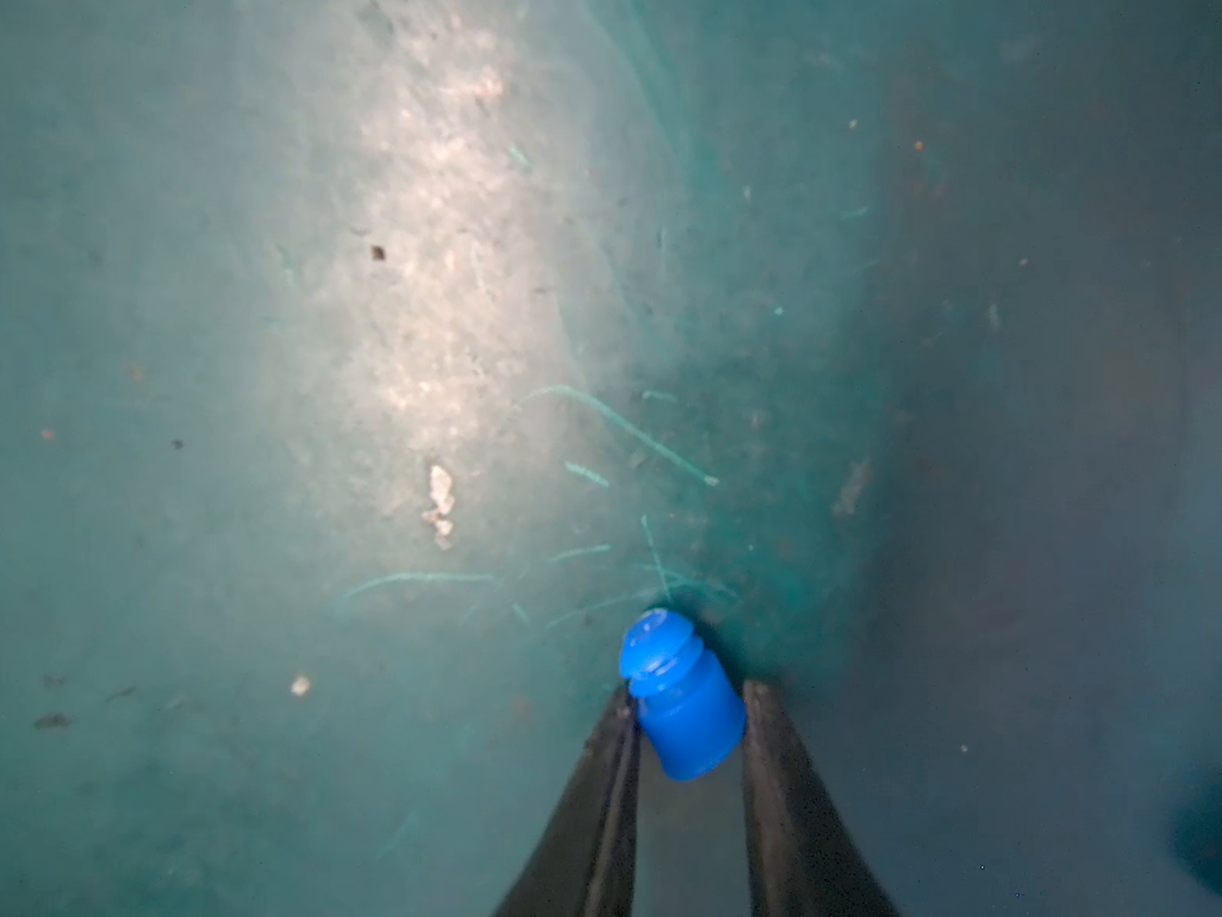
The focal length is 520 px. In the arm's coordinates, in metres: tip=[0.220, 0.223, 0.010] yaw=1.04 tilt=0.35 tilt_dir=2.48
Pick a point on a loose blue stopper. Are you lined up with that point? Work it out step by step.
Loose blue stopper: at (684, 714)
Spot straight below the gripper: (682, 721)
Offset right in the picture ≈ 0.000 m
Offset up in the picture ≈ 0.008 m
Picture right, in the arm's axes = (cos(yaw), sin(yaw)) = (cos(1.04), sin(1.04)) = (0.506, 0.862)
Picture up, in the arm's axes = (-sin(yaw), cos(yaw)) = (-0.862, 0.506)
Move = offset right × picture right + offset up × picture up = 0.000 × (0.506, 0.862) + 0.008 × (-0.862, 0.506) = (-0.007, 0.004) m
New position = tip + move = (0.220, 0.223) + (-0.007, 0.004) = (0.213, 0.227) m
Length of the move = √((-0.007)² + 0.004²) = 0.008 m
Lined up (within 0.02 m)? 0.008 < 0.02, so yes
